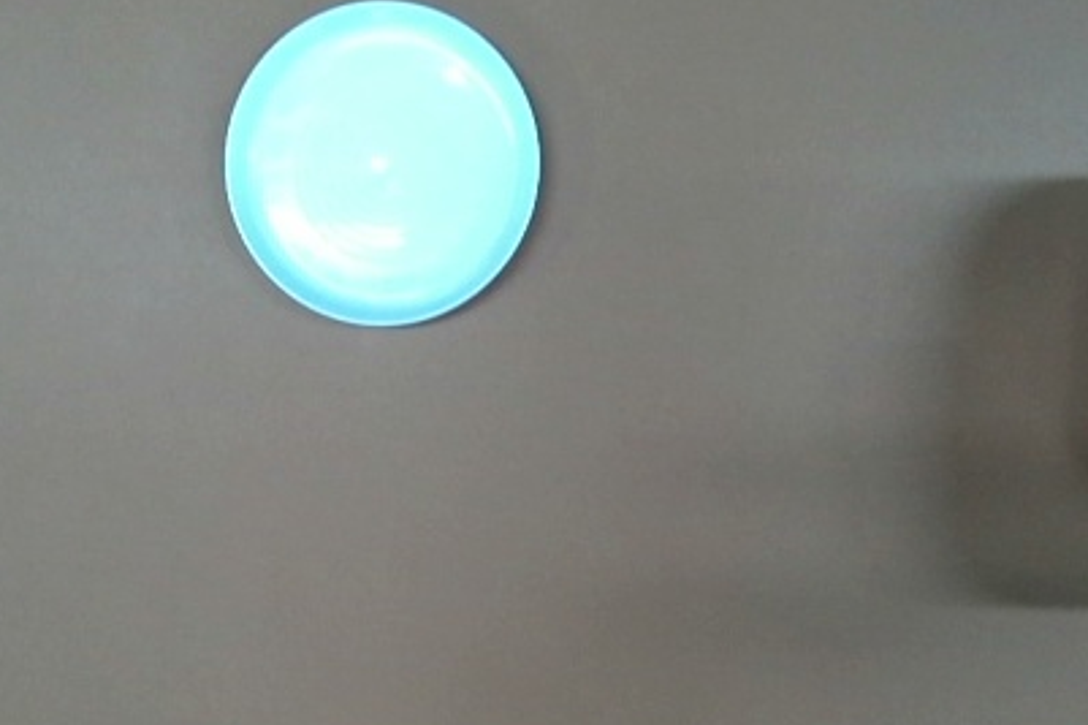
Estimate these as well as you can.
> Determine whether the light blue plate is narrower than 40 cm.
Yes
> i need the depth for the light blue plate
Approx. 62.3 cm
